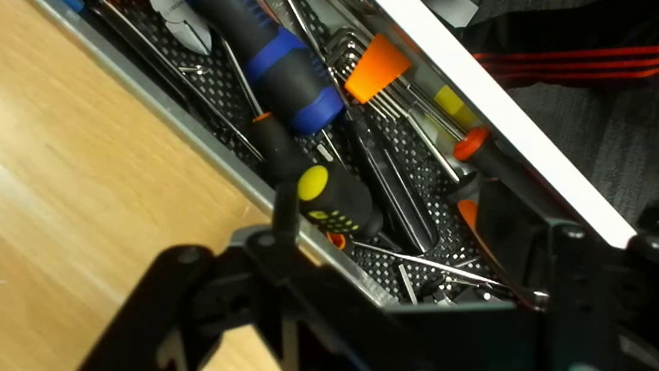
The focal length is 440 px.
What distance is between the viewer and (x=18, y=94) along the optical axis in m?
0.190

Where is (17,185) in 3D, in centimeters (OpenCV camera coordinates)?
(-13.6, 0.0, 19.2)

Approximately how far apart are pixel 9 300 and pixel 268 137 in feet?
0.661

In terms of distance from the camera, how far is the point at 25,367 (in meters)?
0.197

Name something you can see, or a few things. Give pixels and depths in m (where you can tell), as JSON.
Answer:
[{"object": "orange hex key holder", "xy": [378, 68], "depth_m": 0.353}, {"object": "blue-banded handle", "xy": [282, 54]}]

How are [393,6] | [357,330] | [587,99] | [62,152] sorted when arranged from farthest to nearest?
[587,99] > [393,6] > [62,152] > [357,330]

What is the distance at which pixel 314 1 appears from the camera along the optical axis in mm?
361

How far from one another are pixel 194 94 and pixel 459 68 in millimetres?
205

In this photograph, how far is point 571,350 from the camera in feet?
0.240

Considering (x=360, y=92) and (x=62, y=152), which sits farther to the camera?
(x=360, y=92)

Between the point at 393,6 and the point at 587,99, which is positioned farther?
the point at 587,99

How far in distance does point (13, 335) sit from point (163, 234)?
8.2 centimetres

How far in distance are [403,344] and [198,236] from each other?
141mm

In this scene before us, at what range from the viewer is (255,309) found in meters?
0.107

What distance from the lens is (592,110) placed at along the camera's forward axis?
133.6cm

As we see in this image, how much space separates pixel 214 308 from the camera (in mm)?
102

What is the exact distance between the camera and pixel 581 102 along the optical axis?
52.38 inches

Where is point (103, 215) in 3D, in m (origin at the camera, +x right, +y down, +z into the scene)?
(-0.100, 0.013, 0.194)
